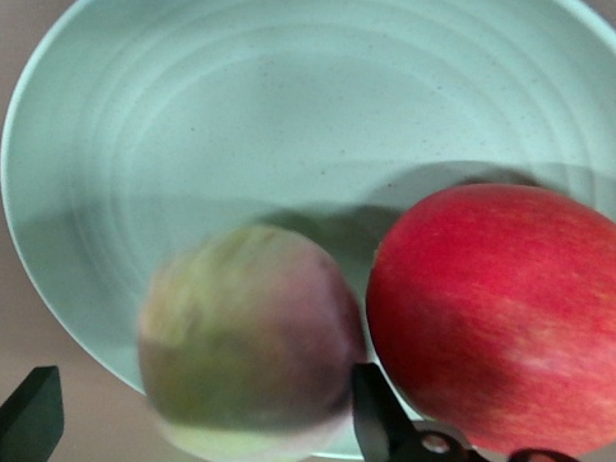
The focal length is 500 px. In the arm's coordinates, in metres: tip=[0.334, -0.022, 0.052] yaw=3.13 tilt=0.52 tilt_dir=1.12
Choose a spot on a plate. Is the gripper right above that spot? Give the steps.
Plate: pixel (304, 74)
Spot straight below the gripper: (207, 378)
Gap right in the image ≈ 0.020 m
Gap up in the image ≈ 0.088 m
Image right, in the arm's axes = (cos(yaw), sin(yaw)) = (cos(3.13), sin(3.13)) = (-1.000, 0.012)
Image up, in the arm's axes = (-sin(yaw), cos(yaw)) = (-0.012, -1.000)
Move = gap right * image right + gap up * image up = 0.020 * (-1.000, 0.012) + 0.088 * (-0.012, -1.000) = (-0.021, -0.088) m
Goal = tip + move = (0.334, -0.022) + (-0.021, -0.088) = (0.313, -0.110) m
Distance to move = sqrt((-0.021)^2 + (-0.088)^2) = 0.090 m
Lined up (within 0.02 m)? 0.090 >= 0.02, so no
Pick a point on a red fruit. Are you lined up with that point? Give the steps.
Red fruit: pixel (508, 289)
Spot straight below the gripper: (207, 378)
Gap right in the image ≈ 0.076 m
Gap up in the image ≈ 0.059 m
Image right, in the arm's axes = (cos(yaw), sin(yaw)) = (cos(3.13), sin(3.13)) = (-1.000, 0.012)
Image up, in the arm's axes = (-sin(yaw), cos(yaw)) = (-0.012, -1.000)
Move = gap right * image right + gap up * image up = 0.076 * (-1.000, 0.012) + 0.059 * (-0.012, -1.000) = (-0.077, -0.058) m
Goal = tip + move = (0.334, -0.022) + (-0.077, -0.058) = (0.257, -0.080) m
Distance to move = sqrt((-0.077)^2 + (-0.058)^2) = 0.096 m
Lined up (within 0.02 m)? 0.096 >= 0.02, so no
